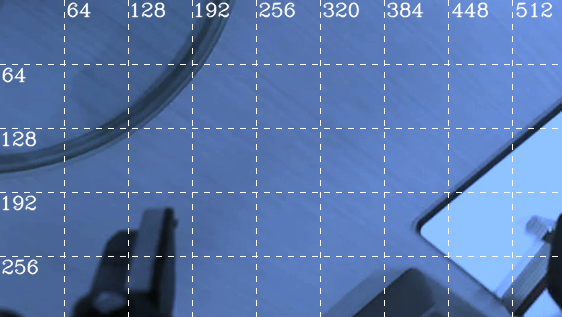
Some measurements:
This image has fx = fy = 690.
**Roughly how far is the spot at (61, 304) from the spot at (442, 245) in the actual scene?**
0.233 metres

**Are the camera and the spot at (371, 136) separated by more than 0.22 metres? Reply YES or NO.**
YES

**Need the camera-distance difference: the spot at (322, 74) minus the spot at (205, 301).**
-0.071 metres

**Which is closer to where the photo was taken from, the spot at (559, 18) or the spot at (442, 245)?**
the spot at (559, 18)

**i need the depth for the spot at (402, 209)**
0.412 metres

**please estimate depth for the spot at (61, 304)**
0.400 metres

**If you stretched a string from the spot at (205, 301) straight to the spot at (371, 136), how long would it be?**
0.146 metres

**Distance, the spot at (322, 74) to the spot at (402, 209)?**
0.107 metres

